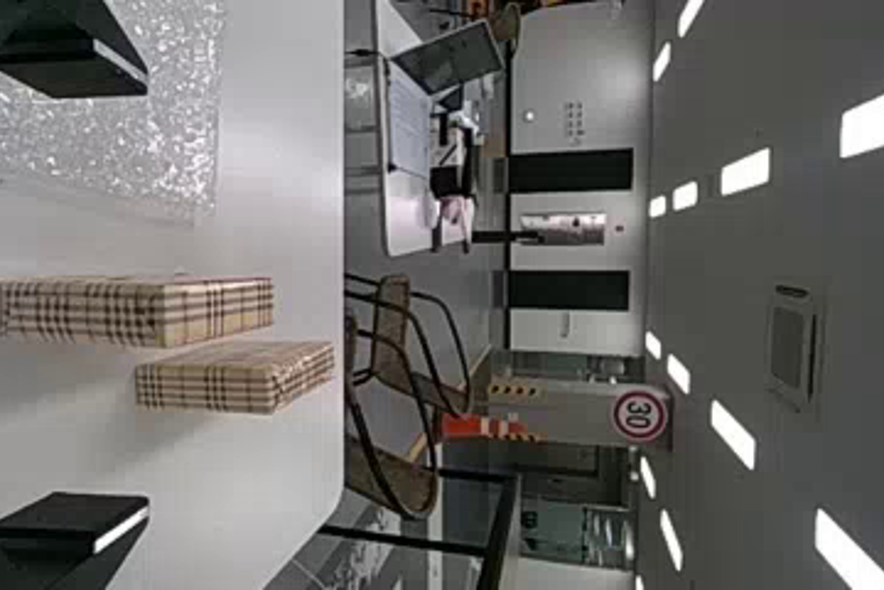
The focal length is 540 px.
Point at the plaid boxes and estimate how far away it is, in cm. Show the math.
Location: (138, 308)
Edge pixels: (135, 345), (136, 278)
Span in pixels = √((136 − 135)² + (345 − 278)²) = 67 px
Real span ≈ 3.1 cm
Depth = focal length × real span / span in pixels = 540 × 3.1 / 67 = 25.0 cm
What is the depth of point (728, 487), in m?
4.98
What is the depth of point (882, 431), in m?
2.72
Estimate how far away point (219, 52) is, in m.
0.45
